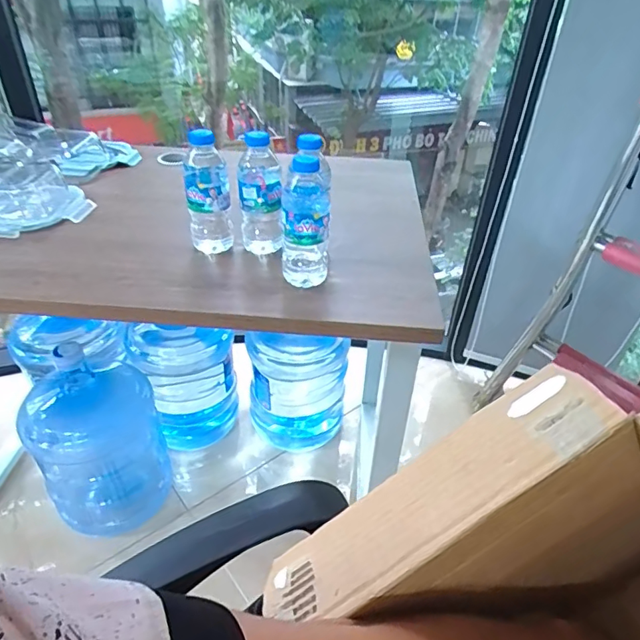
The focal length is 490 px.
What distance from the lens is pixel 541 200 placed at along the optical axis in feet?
4.152

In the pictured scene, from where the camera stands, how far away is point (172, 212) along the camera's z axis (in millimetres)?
820

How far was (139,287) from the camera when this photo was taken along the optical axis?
64.0 centimetres

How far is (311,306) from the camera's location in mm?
637

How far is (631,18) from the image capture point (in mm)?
982

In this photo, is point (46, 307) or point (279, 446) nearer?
point (46, 307)

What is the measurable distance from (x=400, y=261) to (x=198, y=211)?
30.1cm

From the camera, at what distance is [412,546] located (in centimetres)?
27.7

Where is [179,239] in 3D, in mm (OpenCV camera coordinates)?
(-216, -124, 754)

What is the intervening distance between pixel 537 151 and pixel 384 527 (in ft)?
3.679

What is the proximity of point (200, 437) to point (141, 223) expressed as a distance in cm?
68.3

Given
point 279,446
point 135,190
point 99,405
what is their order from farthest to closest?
point 279,446, point 99,405, point 135,190

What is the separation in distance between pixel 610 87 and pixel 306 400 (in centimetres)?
98.5

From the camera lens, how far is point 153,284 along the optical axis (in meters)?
0.648

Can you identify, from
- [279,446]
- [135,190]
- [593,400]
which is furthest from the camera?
[279,446]

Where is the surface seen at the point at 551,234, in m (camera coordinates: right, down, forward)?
(0.626, -0.233, 1.333)

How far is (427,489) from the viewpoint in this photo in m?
0.298

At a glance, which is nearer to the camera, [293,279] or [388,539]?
[388,539]

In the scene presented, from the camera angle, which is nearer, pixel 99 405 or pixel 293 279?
pixel 293 279

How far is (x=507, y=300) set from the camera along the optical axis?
1.470m

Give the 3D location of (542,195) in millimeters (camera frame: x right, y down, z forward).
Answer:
(566, -317, 1257)

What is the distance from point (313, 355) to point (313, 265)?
1.652ft

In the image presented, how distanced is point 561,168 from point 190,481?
1.239 meters
